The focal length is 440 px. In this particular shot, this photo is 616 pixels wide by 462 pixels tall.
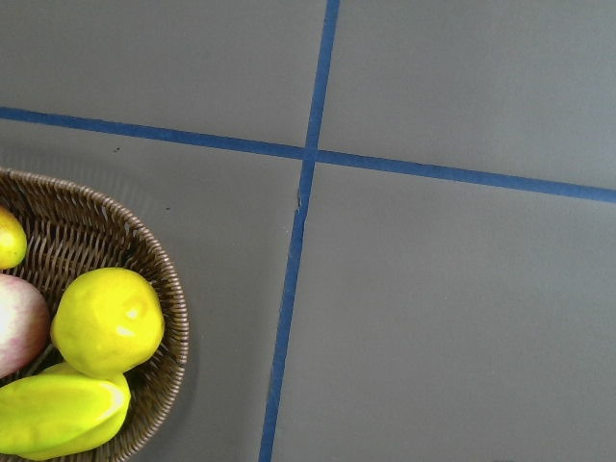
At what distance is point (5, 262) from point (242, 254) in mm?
175

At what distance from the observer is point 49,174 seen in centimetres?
37.1

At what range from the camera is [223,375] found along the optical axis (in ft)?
1.208

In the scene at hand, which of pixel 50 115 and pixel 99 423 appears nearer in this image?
pixel 99 423

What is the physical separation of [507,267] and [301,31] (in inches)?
9.97

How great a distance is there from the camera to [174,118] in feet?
1.204

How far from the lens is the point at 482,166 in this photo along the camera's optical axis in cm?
35.7

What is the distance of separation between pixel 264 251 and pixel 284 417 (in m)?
0.138

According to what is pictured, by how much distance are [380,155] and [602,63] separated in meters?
0.189

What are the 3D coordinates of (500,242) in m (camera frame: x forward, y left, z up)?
(0.358, -0.154, -0.010)

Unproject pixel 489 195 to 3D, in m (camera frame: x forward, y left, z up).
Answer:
(0.358, -0.145, 0.027)

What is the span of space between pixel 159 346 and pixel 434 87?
0.301 meters

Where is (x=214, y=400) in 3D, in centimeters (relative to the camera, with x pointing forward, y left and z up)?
(36.9, 7.9, -14.2)

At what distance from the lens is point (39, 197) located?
342 mm

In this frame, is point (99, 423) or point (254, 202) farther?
point (254, 202)

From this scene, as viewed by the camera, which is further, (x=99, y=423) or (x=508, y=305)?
(x=508, y=305)

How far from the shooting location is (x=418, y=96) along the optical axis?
1.175ft

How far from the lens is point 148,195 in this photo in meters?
0.368

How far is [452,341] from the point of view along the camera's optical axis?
0.362 meters

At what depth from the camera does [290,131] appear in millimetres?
363

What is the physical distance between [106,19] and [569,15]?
0.375m
